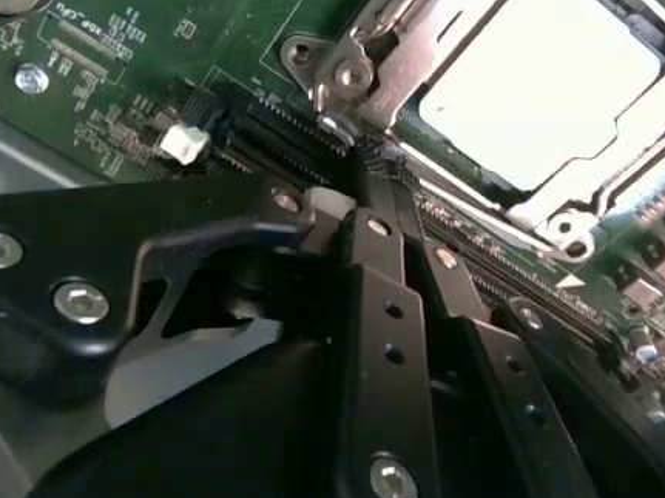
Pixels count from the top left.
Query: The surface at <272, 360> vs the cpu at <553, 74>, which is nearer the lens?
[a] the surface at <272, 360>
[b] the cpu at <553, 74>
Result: a
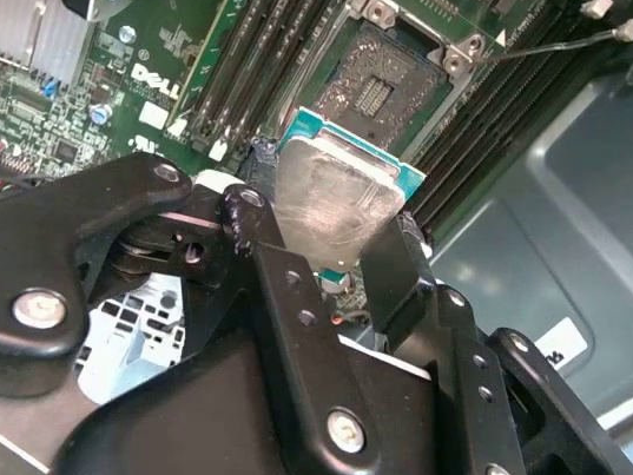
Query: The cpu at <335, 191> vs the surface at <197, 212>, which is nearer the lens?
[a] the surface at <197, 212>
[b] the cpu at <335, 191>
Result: a
